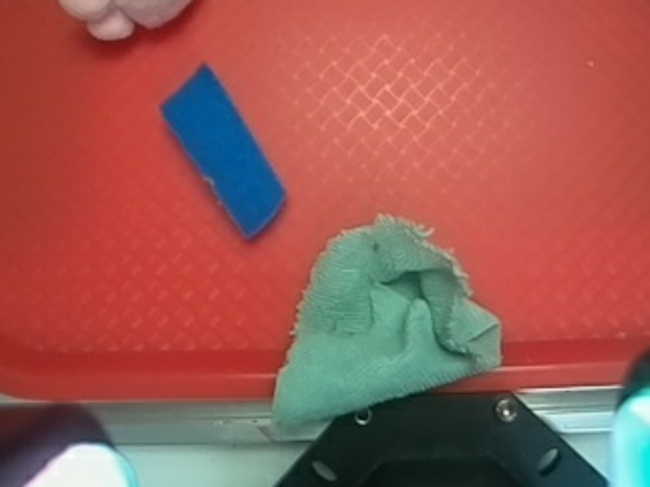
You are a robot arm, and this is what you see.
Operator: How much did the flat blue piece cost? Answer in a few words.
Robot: Can't tell from the photo
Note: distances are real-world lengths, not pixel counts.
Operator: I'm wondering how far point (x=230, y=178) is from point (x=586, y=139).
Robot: about 15.4 cm
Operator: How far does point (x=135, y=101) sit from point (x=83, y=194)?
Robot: about 4.6 cm
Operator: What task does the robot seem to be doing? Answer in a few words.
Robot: Handling a green cloth
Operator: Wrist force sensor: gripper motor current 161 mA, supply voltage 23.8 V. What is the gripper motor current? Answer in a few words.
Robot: 161 mA
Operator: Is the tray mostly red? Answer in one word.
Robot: Yes
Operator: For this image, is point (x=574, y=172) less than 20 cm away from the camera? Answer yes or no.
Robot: no
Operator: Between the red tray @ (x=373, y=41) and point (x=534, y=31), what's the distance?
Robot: about 7.2 cm
